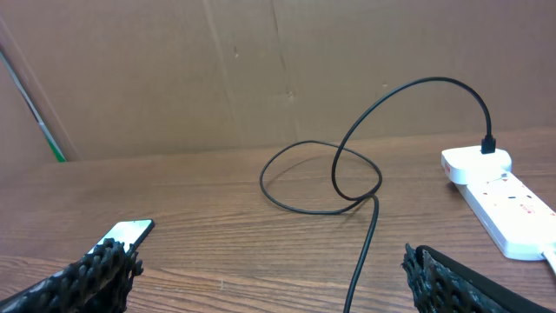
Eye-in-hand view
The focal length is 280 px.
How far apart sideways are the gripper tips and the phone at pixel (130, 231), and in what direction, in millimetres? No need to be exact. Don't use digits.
Two hundred thirty-four millimetres left
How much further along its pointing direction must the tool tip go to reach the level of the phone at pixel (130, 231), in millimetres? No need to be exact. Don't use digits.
Two hundred eighty-five millimetres
